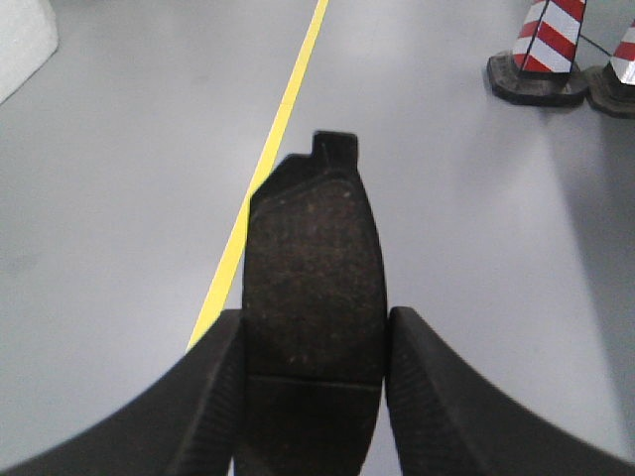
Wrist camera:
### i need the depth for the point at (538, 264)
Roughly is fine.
The point at (538, 264) sits about 1.4m away.

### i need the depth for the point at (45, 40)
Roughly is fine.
The point at (45, 40) sits about 2.2m away.

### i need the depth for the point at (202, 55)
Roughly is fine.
The point at (202, 55) sits about 2.4m away.

